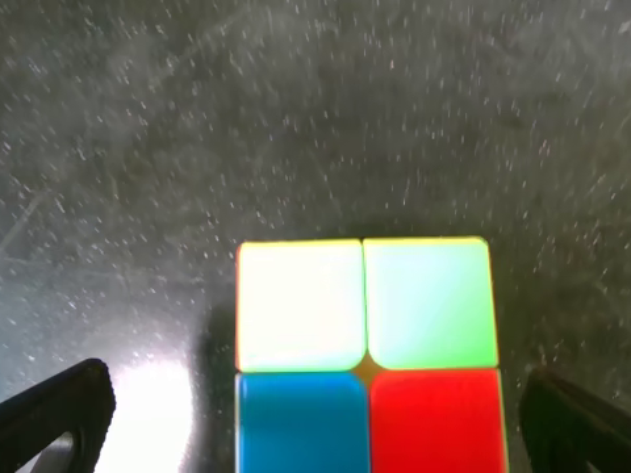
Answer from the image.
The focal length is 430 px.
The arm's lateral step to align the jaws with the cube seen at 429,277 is 2.1 cm right.
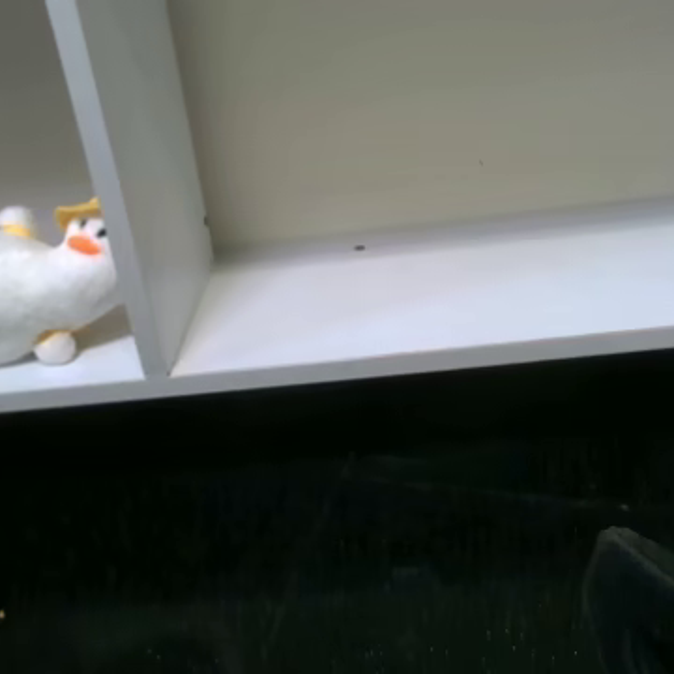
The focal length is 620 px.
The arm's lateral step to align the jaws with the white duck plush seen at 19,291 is 15.3 cm left.
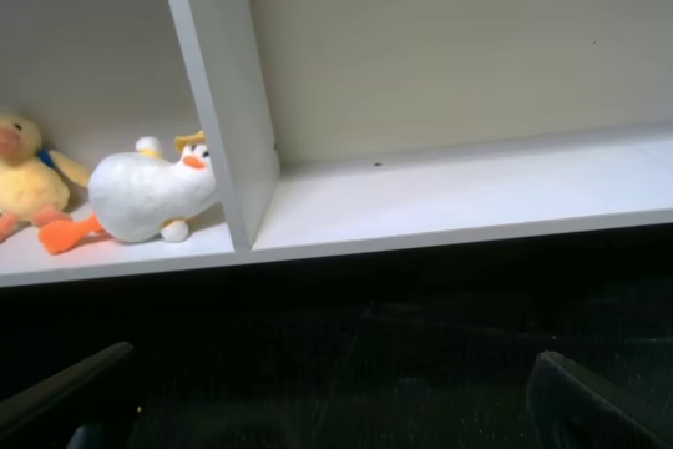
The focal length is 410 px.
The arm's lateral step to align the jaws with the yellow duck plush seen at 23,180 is 31.1 cm left.
